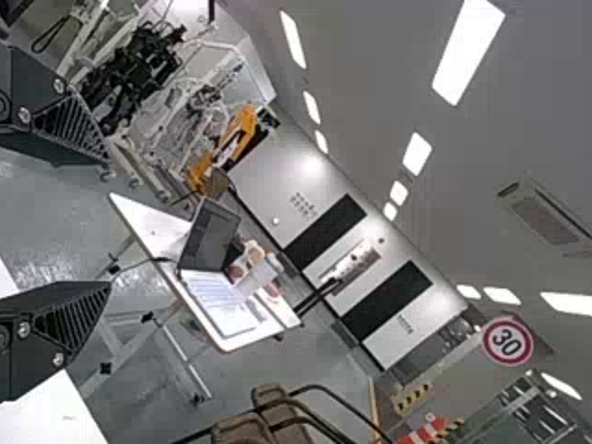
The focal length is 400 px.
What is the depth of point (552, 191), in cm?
330.6
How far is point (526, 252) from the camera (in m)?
4.603
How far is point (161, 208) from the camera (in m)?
4.461
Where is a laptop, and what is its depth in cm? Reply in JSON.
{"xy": [213, 226], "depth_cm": 130.9}
